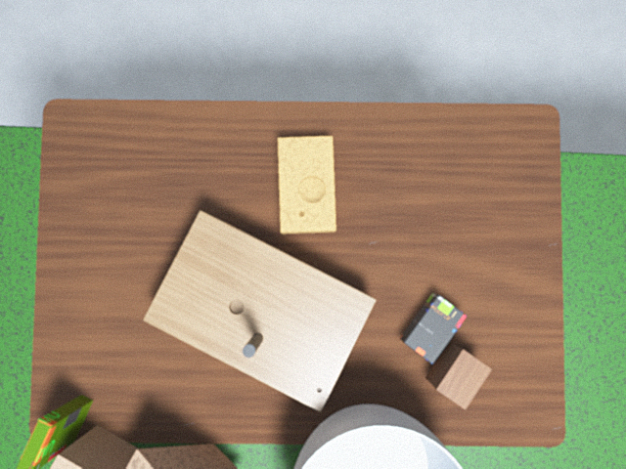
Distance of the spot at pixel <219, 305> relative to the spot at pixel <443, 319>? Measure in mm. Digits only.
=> 198
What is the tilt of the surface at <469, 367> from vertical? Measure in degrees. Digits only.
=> 90
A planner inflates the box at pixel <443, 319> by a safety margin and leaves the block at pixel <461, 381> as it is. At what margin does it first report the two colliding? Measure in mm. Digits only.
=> 8
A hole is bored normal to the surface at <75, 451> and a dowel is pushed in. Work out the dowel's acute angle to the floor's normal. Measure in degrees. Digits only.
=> 90
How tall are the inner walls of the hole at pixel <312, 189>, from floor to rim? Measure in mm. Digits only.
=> 7
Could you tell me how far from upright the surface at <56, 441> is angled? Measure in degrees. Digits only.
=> 0
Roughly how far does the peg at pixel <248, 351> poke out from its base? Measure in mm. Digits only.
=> 59
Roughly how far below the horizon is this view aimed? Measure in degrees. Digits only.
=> 87
